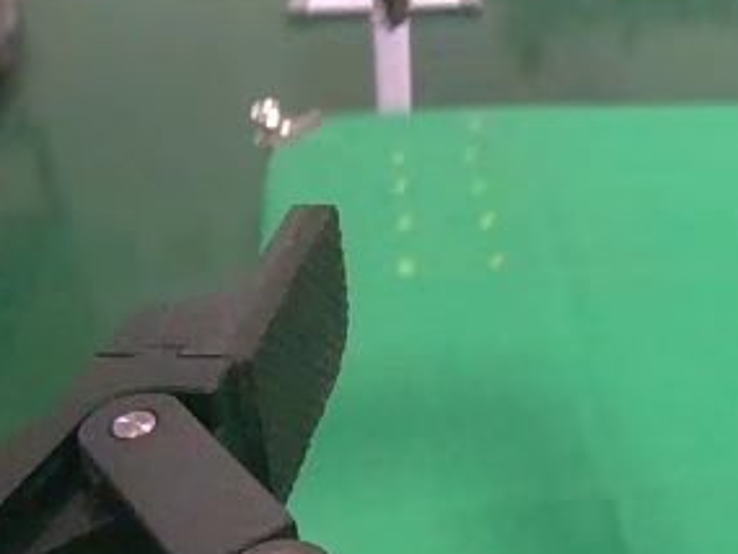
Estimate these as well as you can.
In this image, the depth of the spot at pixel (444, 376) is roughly 93.9 cm.
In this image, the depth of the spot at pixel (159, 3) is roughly 294.6 cm.
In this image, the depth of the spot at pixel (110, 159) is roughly 234.0 cm.
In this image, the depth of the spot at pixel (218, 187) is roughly 222.4 cm.
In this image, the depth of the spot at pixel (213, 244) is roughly 206.7 cm.
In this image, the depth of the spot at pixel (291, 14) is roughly 283.3 cm.
